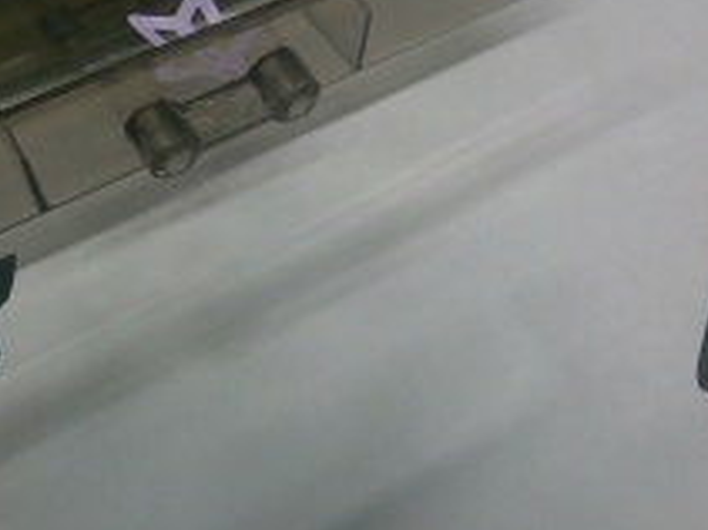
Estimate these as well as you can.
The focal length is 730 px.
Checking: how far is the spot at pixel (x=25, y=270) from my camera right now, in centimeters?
The depth is 16.0 cm.

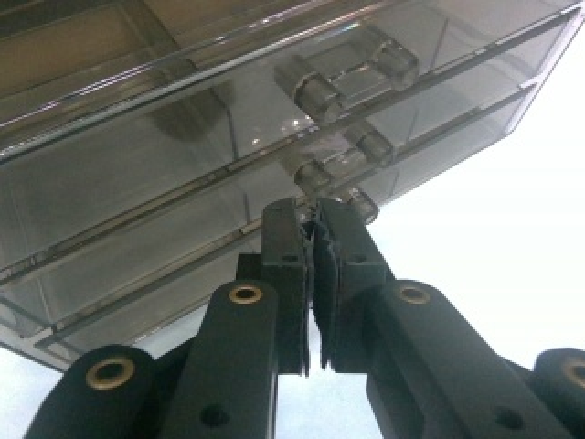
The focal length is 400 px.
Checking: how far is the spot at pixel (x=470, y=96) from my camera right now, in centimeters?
The depth is 15.7 cm.

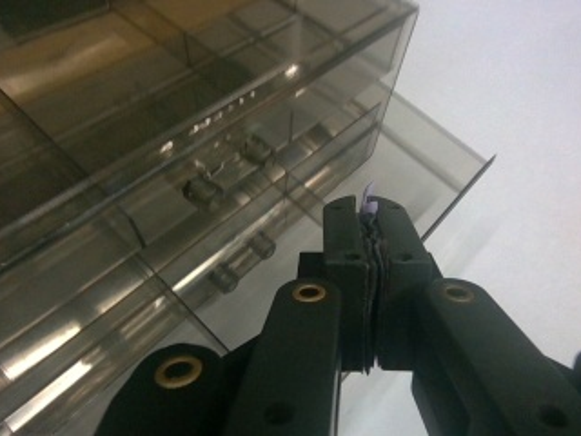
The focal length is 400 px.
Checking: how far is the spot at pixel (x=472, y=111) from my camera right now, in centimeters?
The depth is 29.2 cm.

